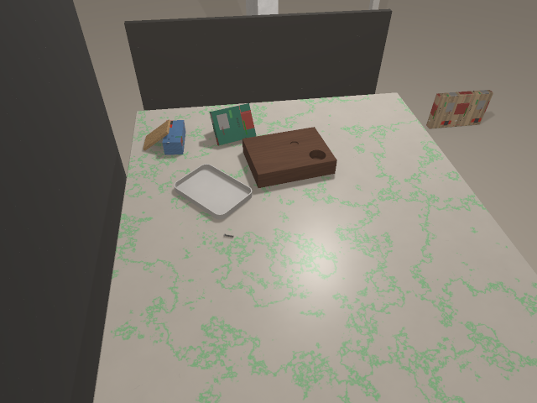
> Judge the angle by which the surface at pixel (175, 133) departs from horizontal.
0°
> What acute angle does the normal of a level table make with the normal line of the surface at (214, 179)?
0°
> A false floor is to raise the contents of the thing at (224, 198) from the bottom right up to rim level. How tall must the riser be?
1.4 cm
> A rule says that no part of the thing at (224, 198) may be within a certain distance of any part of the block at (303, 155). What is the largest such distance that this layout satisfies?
2.4 cm
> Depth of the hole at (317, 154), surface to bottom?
2.0 cm
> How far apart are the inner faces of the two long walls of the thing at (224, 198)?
11.4 cm
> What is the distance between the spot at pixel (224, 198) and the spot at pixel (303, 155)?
23.1 cm
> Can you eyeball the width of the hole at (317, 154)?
4.3 cm
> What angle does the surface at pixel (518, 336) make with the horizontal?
0°
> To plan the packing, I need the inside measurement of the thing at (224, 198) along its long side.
16.5 cm
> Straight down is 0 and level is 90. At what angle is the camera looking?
46°
